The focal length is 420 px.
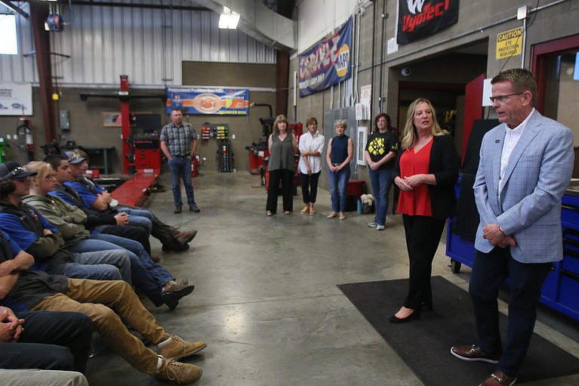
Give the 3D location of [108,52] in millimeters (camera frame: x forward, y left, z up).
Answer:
(12536, 5458, 4239)

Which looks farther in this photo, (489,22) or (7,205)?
(489,22)

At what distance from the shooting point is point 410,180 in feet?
8.72

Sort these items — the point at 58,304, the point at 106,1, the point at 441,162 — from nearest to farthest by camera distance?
the point at 58,304 < the point at 441,162 < the point at 106,1

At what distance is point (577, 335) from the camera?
9.17 ft

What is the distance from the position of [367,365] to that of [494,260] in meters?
0.94

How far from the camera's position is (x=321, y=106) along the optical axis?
9.56 m

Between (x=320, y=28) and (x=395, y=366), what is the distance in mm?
8739

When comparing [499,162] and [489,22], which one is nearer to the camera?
[499,162]

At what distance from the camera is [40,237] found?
245 centimetres

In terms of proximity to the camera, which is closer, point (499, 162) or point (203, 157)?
point (499, 162)

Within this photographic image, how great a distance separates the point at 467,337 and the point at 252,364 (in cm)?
141

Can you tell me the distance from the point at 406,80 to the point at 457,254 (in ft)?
12.1

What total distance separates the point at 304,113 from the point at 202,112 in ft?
12.0

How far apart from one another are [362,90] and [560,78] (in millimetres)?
3876

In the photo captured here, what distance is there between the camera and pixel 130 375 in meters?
2.32

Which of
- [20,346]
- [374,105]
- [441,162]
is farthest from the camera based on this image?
[374,105]

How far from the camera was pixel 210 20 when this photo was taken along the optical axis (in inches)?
509

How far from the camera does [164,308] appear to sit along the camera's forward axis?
322 cm

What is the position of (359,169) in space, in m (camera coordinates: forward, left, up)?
(7.36, -1.25, 0.42)

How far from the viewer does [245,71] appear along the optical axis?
1327cm

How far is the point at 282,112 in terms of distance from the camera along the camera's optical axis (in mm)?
13224

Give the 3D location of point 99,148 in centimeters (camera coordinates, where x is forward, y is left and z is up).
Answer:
(1200, 548, 129)
